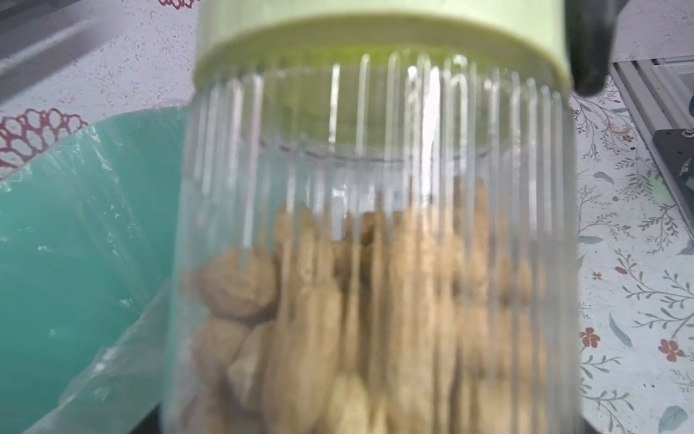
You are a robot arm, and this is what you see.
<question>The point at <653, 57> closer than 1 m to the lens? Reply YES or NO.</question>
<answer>YES</answer>
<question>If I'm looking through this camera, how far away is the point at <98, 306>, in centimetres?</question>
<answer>28.0</answer>
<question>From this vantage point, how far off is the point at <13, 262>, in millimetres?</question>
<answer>241</answer>
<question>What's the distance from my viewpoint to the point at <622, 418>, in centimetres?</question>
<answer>27.7</answer>
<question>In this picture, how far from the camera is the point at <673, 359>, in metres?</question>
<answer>0.289</answer>
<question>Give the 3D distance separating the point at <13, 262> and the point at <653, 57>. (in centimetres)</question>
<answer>89.4</answer>
